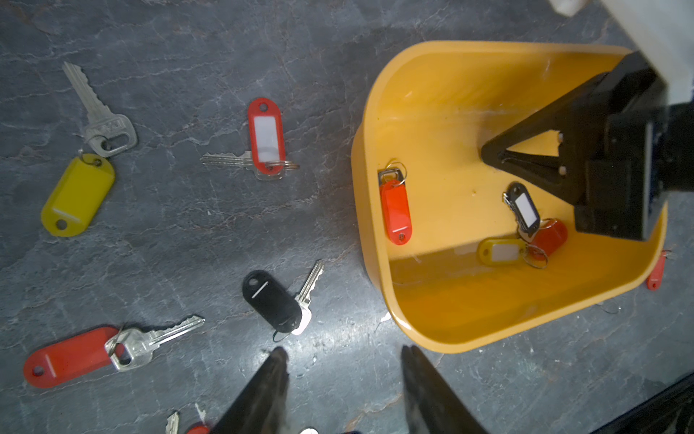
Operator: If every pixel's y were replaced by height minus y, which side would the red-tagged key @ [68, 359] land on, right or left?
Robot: left
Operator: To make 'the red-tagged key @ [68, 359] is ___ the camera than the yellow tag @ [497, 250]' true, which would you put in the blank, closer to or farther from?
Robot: closer to
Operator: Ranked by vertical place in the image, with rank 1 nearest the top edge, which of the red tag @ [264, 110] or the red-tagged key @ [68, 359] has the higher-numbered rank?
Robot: the red-tagged key
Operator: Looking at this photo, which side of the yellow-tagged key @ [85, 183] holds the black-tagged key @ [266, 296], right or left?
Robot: right
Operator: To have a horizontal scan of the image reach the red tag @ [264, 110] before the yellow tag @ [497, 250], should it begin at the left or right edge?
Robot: left
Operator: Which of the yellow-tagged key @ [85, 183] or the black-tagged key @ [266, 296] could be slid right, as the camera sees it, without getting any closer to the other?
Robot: the black-tagged key
